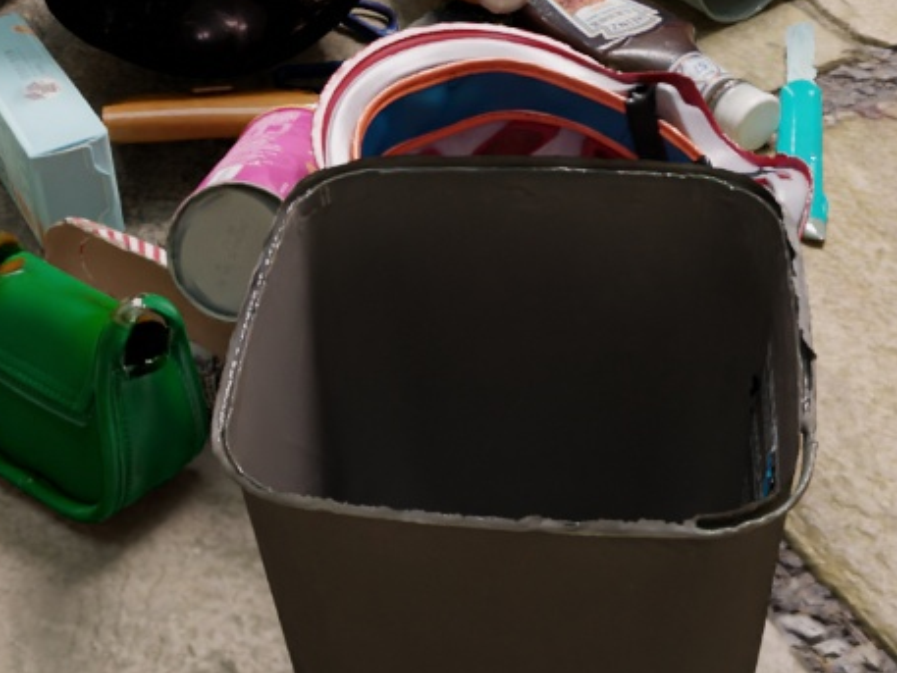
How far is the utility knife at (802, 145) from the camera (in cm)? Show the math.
Edge pixels: (793, 23), (807, 241)
Real size parallel to the image plane: about 12.9 cm
Size in the image = sqrt((807 - 793)^2 + (241 - 23)^2) = 218 px
Focal length: about 1800 px
Depth = focal length * real size / size in the image = 1800 * 12.9 / 218 = 106.5 cm
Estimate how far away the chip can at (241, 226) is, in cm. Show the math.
Edge pixels: (308, 105), (201, 311)
Real size parallel to the image plane: about 12.2 cm
Size in the image = sqrt((308 - 201)^2 + (311 - 105)^2) = 232 px
Depth = focal length * real size / size in the image = 1800 * 12.2 / 232 = 94.7 cm
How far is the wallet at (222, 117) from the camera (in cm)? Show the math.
Edge pixels: (99, 117), (317, 102)
Real size parallel to the image plane: about 13.4 cm
Size in the image = sqrt((317 - 99)^2 + (117 - 102)^2) = 219 px
Depth = focal length * real size / size in the image = 1800 * 13.4 / 219 = 110.1 cm
